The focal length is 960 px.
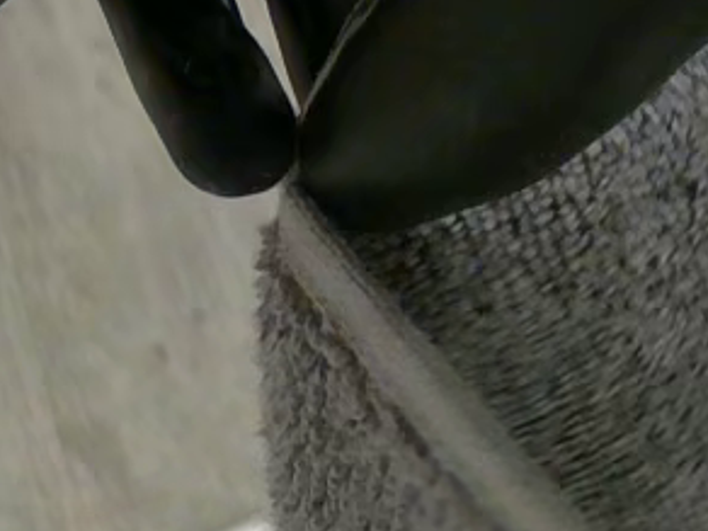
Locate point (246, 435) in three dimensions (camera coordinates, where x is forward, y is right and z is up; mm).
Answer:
(735, -85, -132)

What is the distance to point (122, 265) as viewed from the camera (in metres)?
0.680

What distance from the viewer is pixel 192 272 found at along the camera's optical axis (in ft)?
2.329

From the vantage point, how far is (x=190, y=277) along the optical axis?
710mm

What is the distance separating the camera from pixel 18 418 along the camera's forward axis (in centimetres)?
63.9

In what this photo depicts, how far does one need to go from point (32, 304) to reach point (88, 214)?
2.96 inches

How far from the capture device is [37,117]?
64.7cm

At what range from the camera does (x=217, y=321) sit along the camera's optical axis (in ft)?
2.365

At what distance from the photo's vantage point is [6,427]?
0.634 metres

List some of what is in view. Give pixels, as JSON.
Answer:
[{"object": "towel", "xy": [687, 488]}]

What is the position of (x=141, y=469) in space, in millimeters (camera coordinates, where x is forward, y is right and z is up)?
(687, -156, -150)

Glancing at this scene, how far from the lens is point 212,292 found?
71.8 cm

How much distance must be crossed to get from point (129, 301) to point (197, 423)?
10.7 centimetres

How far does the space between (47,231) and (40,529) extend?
0.210 m
